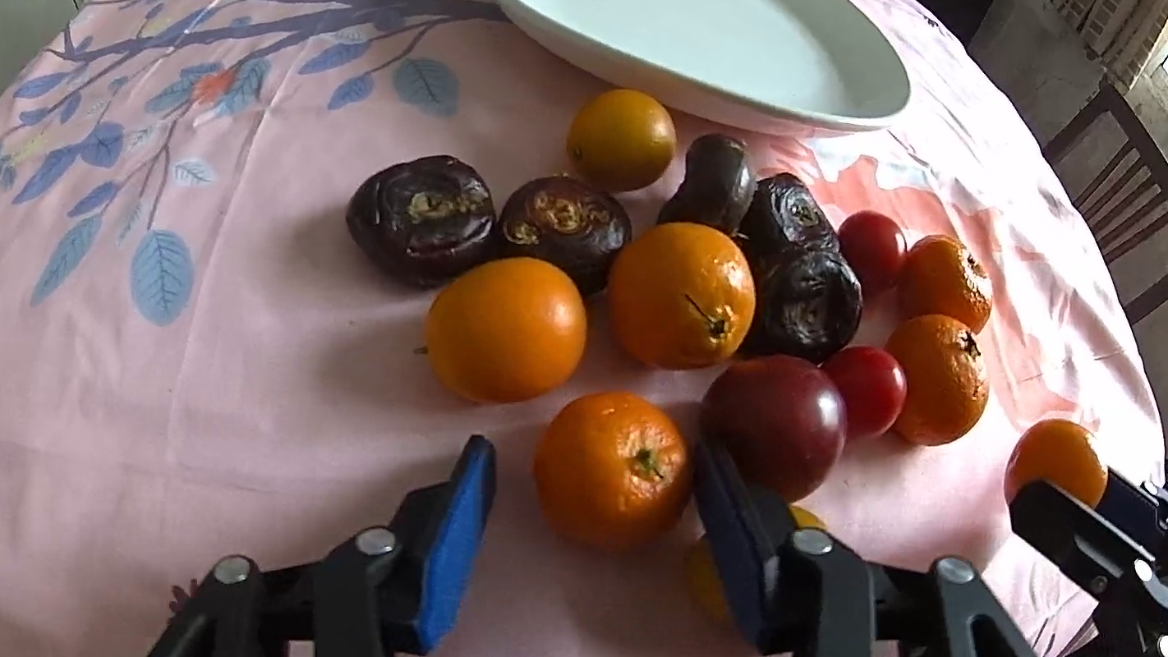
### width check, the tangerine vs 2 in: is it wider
No.

